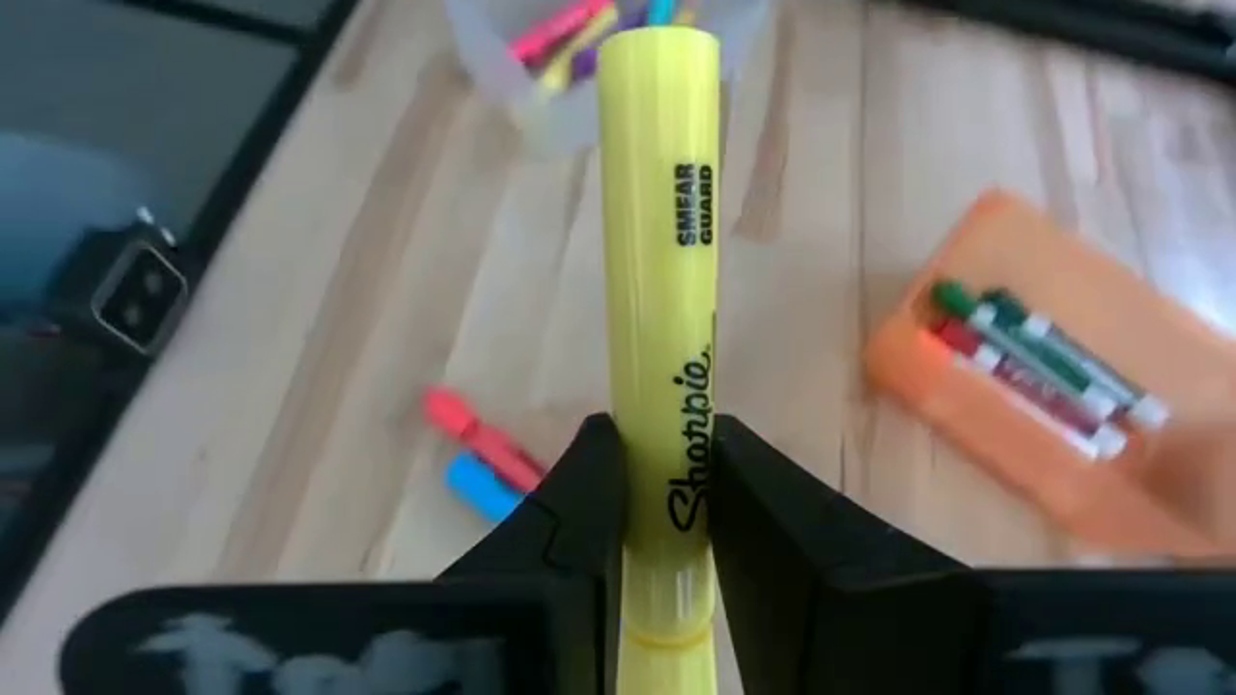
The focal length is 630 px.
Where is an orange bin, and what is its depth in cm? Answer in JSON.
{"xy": [1144, 502], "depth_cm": 29.4}
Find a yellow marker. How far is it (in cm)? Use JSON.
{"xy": [659, 76], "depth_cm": 8.9}
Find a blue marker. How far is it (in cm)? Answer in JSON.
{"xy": [483, 491], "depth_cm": 29.7}
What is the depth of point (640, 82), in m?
0.09
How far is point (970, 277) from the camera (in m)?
0.39
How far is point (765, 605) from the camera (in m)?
0.07
